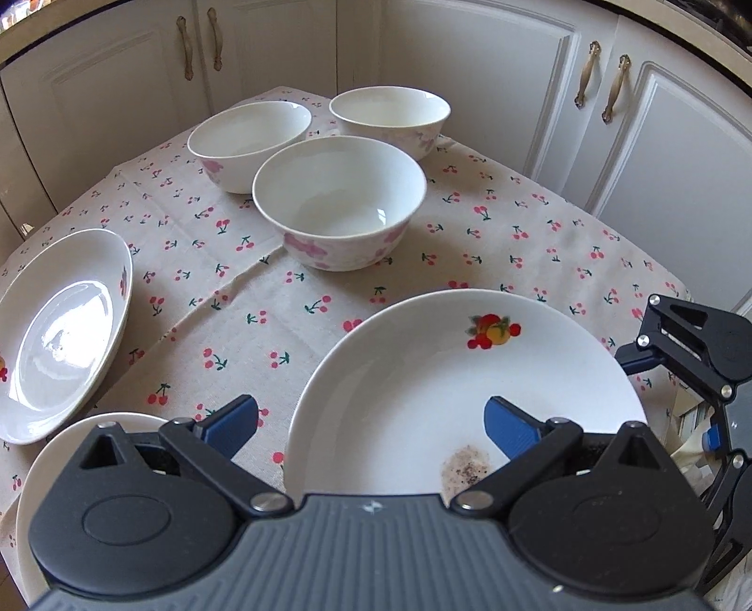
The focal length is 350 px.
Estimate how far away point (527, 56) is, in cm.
46.9
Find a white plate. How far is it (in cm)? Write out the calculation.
Location: (423, 376)
Opposite edges: (412, 298), (463, 447)
Size in the image = √((463 - 412)² + (447 - 298)²) = 157 px
Real size ≈ 7.8 cm
Depth = focal length × real size / size in the image = 350 × 7.8 / 157 = 17.4 cm
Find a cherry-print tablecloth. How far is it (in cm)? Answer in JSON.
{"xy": [225, 329], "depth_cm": 20.1}
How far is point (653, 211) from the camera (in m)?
0.48
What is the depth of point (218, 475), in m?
0.07
